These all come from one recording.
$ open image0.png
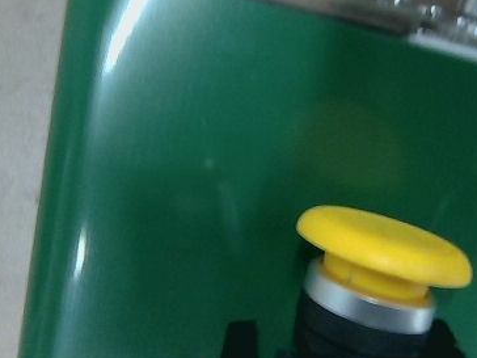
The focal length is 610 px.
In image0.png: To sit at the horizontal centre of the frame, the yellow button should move left.
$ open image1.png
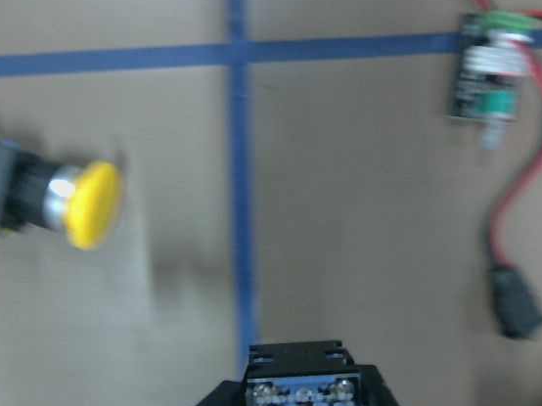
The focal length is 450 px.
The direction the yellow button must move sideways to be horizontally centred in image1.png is right.
